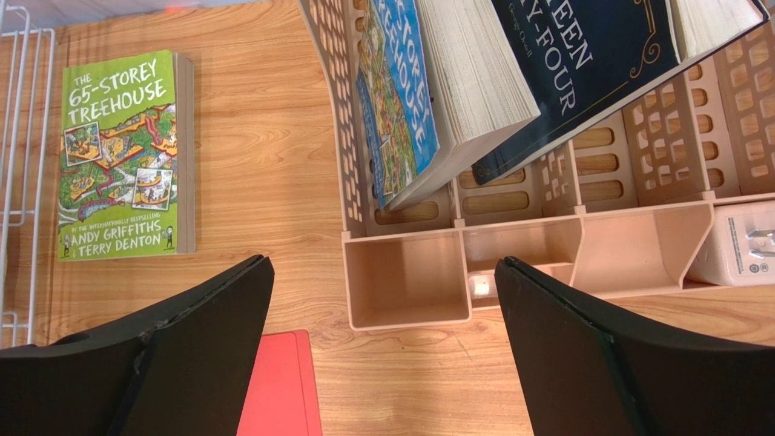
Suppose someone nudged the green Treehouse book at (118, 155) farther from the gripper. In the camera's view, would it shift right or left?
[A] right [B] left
B
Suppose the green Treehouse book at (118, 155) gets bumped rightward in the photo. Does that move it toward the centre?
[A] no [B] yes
B
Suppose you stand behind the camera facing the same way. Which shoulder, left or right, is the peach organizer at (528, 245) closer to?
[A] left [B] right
B
